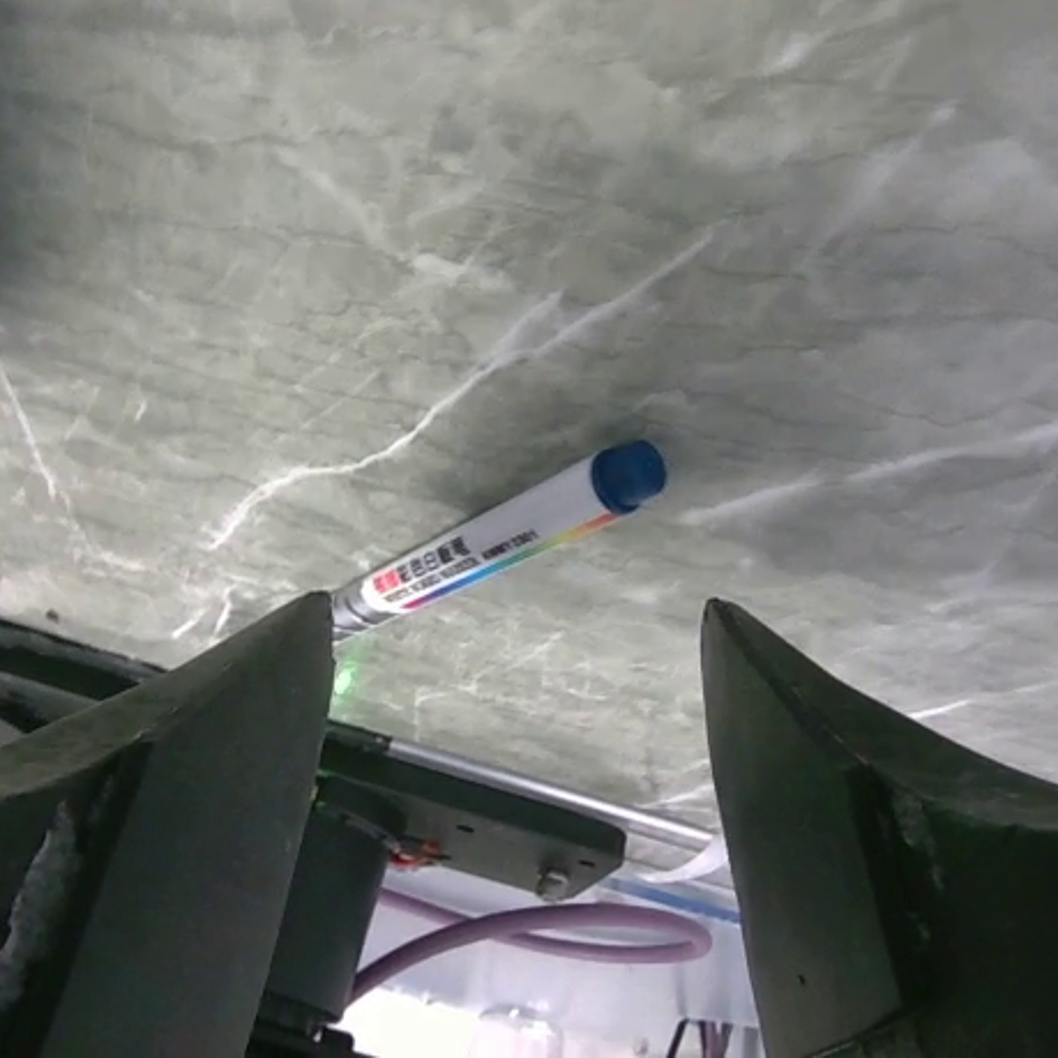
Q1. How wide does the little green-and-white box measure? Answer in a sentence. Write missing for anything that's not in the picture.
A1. missing

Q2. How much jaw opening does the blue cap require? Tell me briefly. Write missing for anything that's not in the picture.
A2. roughly 1.1 cm

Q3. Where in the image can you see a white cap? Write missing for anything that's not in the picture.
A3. missing

